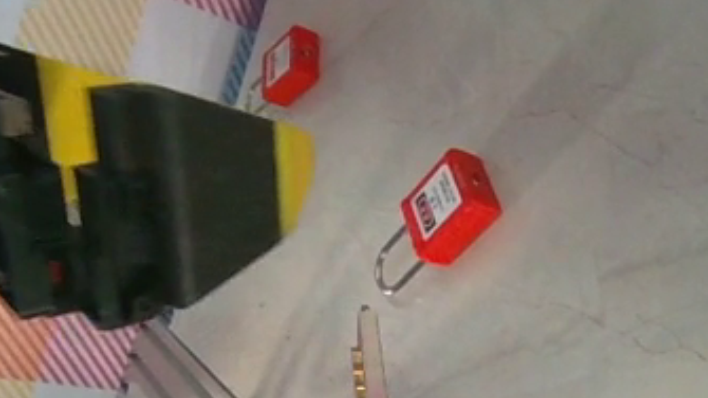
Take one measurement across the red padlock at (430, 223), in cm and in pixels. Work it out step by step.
Actual span ≈ 4.0 cm
Edge pixels: (406, 199), (460, 253)
Span in pixels = sqrt((460 - 406)^2 + (253 - 199)^2) = 76 px
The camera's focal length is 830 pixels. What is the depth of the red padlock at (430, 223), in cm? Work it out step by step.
Distance from the camera = focal length * actual span / span in pixels = 830 * 4.0 / 76 = 43.7 cm
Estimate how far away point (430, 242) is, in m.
0.409
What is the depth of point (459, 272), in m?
0.417
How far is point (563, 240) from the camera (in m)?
0.366
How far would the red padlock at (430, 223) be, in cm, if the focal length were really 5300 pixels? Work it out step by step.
Distance from the camera = focal length * actual span / span in pixels = 5300 * 4.0 / 76 = 278.9 cm
